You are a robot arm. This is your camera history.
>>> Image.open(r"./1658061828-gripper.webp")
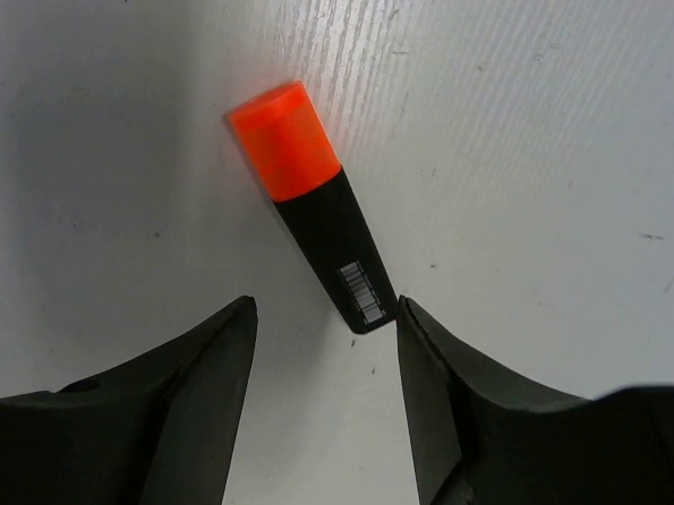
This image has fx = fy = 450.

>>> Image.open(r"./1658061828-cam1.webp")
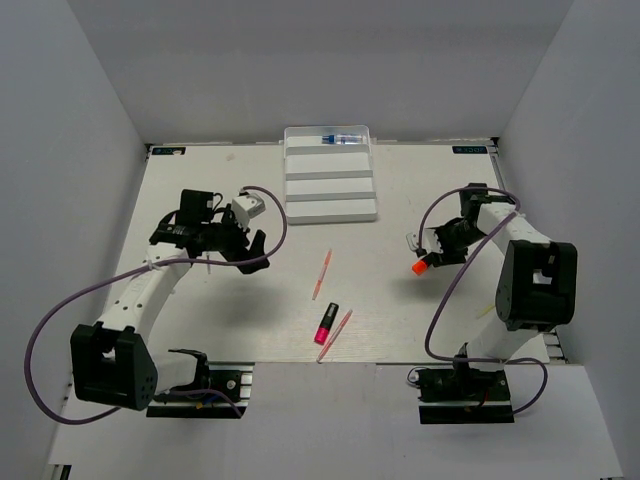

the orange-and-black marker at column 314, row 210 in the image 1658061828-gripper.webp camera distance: 0.155 meters
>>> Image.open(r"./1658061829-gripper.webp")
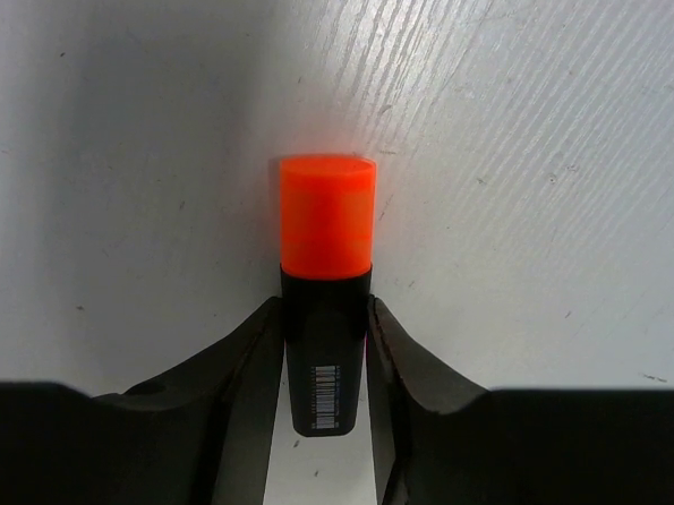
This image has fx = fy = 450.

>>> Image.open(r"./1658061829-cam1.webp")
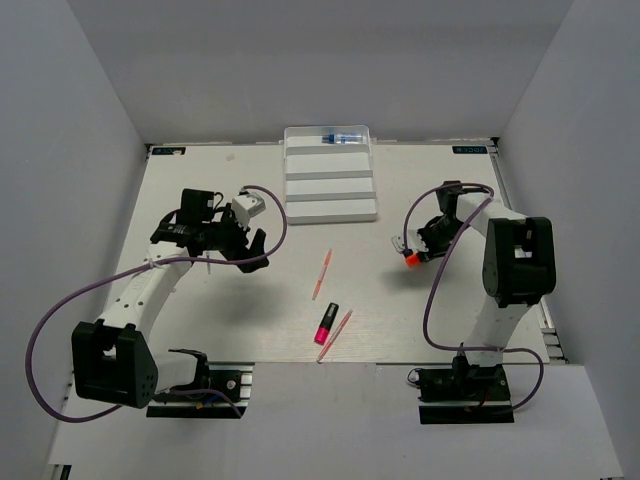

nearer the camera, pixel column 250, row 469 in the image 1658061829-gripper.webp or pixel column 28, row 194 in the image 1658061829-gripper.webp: pixel column 250, row 469 in the image 1658061829-gripper.webp
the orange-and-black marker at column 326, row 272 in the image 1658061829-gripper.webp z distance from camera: 0.125 meters
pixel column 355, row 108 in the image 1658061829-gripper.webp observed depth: 0.121 meters
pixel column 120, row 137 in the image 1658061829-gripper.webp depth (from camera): 0.119 meters
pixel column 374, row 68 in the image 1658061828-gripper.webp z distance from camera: 0.152 meters
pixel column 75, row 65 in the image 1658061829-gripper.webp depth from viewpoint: 0.110 meters
